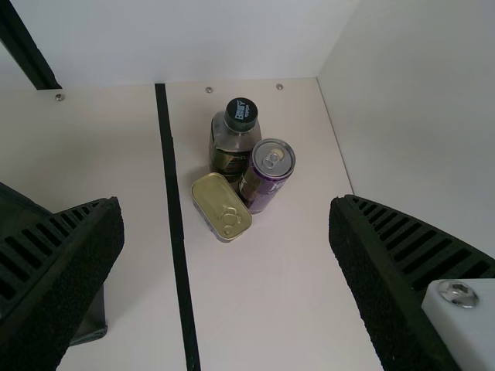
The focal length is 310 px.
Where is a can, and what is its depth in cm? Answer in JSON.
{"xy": [272, 158], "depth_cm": 36.8}
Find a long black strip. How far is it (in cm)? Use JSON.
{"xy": [164, 120], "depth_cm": 53.2}
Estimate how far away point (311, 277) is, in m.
0.47
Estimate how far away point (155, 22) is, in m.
0.44
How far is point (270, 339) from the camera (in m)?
0.43
